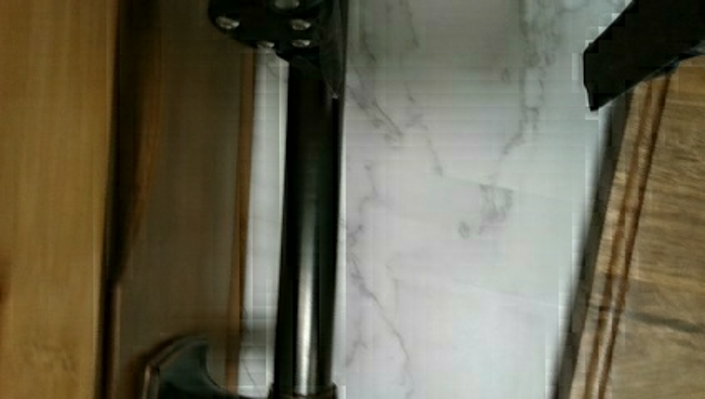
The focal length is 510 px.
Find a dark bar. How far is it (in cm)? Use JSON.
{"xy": [315, 113], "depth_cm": 18.3}
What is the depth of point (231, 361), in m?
0.251
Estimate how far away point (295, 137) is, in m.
0.184
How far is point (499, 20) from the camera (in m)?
0.259
